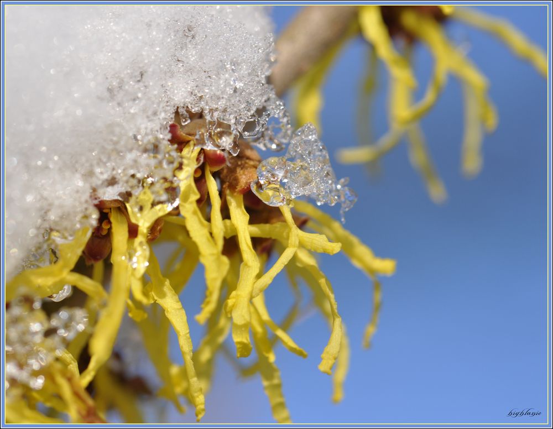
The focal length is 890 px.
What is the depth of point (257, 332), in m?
0.09
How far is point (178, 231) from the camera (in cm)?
8.9
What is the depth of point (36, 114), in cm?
7.8
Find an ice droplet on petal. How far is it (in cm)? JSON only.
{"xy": [302, 174], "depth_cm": 8.6}
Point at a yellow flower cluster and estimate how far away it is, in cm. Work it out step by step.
Location: (168, 309)
Edge pixels: (8, 397), (365, 245)
Span in pixels = √((365 − 8)² + (397 − 245)²) = 388 px
True span ≈ 3.6 cm
Distance from the camera = focal length × true span / span in pixels = 890 × 3.6 / 388 = 8.3 cm
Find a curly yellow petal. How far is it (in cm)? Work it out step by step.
Location: (114, 301)
Edge pixels: (85, 386), (124, 216)
Span in pixels = √((124 − 85)² + (386 − 216)²) = 174 px
True span ≈ 1.5 cm
Distance from the camera = focal length × true span / span in pixels = 890 × 1.5 / 174 = 7.7 cm
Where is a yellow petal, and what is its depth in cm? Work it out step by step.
Location: (201, 235)
Edge pixels: (184, 149), (213, 310)
Span in pixels = √((213 − 184)² + (310 − 149)²) = 164 px
True span ≈ 1.5 cm
Distance from the camera = focal length × true span / span in pixels = 890 × 1.5 / 164 = 8.1 cm
